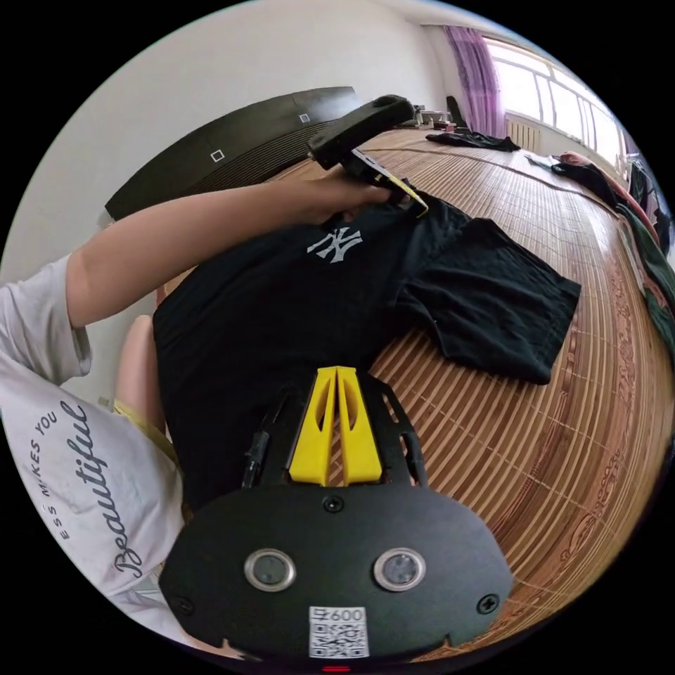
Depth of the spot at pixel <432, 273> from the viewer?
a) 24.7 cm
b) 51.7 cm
a

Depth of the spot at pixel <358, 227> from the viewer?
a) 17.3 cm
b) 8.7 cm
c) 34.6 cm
c

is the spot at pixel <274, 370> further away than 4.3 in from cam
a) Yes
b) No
a

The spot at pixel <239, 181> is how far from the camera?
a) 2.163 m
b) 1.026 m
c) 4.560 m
b

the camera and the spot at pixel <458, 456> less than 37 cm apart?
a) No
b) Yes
b

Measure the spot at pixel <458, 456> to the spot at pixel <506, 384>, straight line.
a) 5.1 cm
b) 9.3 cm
b

